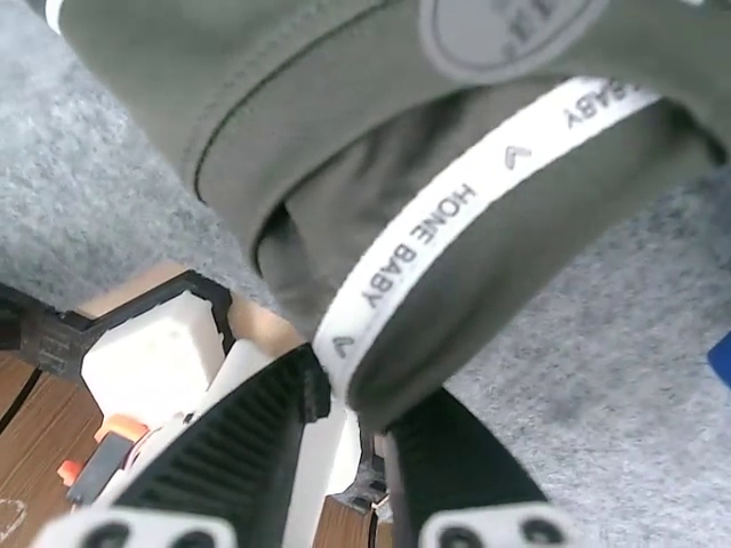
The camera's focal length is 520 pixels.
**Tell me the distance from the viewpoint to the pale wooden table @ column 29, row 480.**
0.286 m.

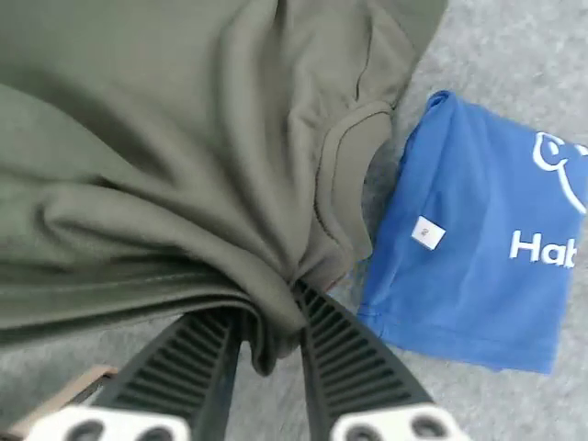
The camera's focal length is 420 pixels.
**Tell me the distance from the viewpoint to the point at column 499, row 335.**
0.273 m.

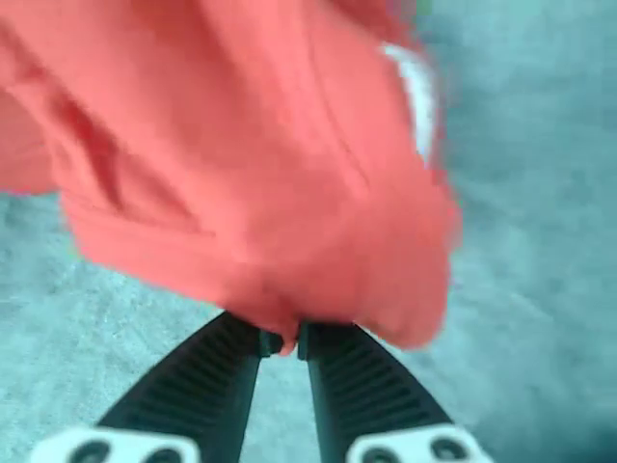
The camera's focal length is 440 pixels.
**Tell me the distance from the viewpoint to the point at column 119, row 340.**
0.193 m.

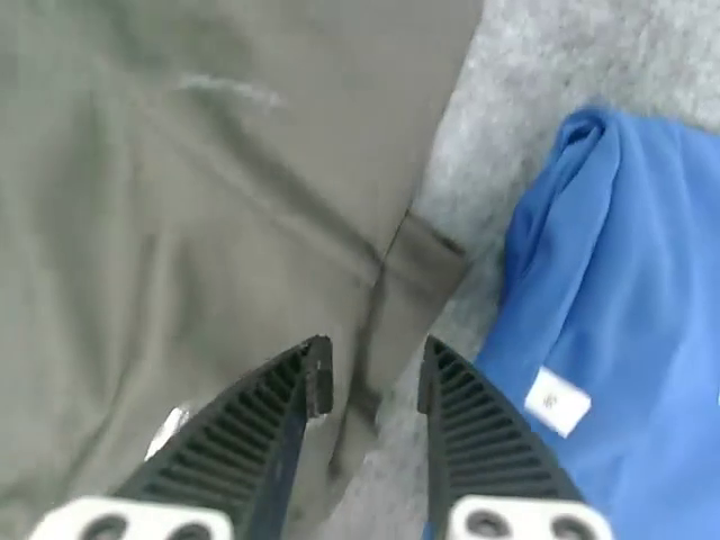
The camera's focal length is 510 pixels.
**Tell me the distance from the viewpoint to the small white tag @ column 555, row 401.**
0.160 m.

